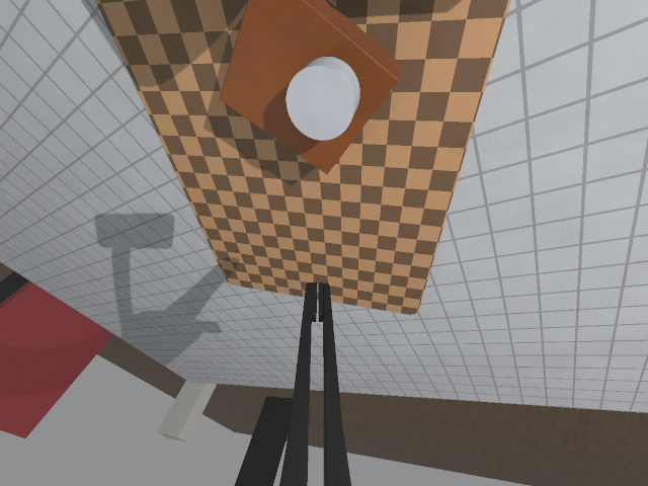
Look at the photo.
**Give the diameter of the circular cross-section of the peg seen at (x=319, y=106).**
3.2 centimetres

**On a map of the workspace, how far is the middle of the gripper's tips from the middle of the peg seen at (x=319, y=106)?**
6.8 centimetres

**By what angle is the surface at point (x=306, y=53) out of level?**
0°

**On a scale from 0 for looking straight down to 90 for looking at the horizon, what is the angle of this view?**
46°

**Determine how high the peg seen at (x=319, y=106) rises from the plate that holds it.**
1.9 centimetres

